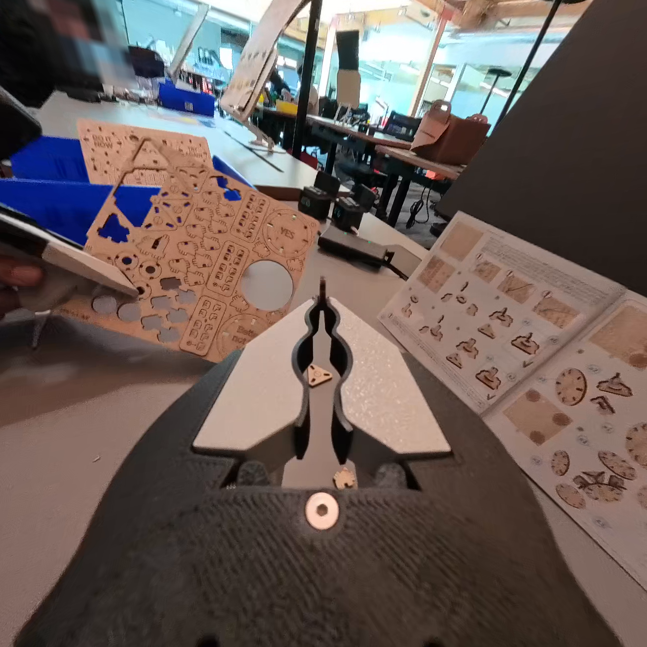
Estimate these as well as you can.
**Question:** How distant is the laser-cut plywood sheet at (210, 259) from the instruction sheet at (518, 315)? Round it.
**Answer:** The 3D distance between the instruction sheet at (518, 315) and the laser-cut plywood sheet at (210, 259) comes to 30 centimeters.

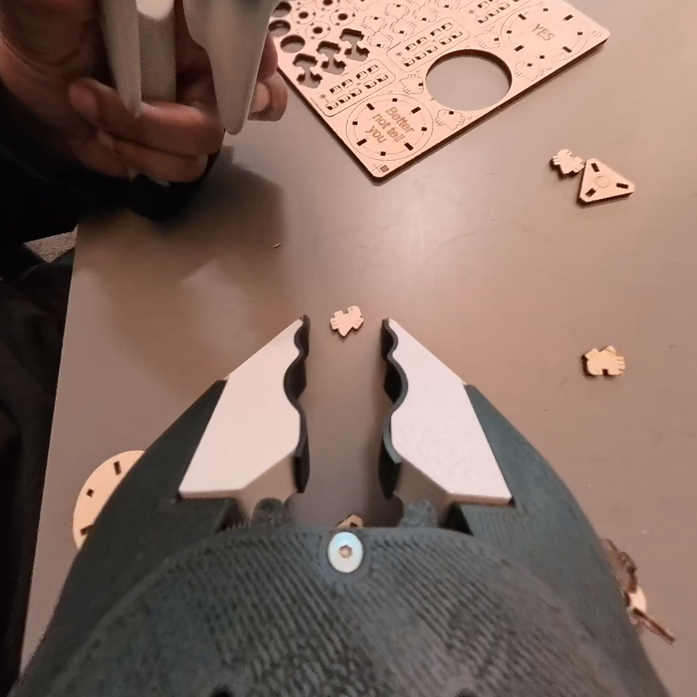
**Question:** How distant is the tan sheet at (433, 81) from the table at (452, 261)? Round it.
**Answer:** The 3D distance between the table at (452, 261) and the tan sheet at (433, 81) comes to 13 centimeters.

